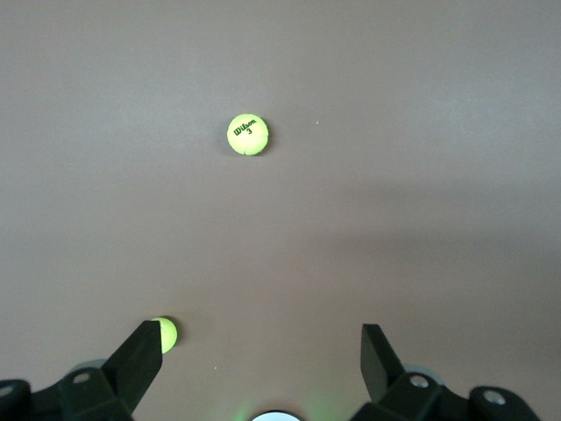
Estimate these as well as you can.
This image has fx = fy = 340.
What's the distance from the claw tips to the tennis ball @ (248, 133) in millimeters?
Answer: approximately 434 millimetres
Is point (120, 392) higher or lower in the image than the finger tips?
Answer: lower
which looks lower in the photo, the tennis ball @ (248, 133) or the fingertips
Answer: the fingertips
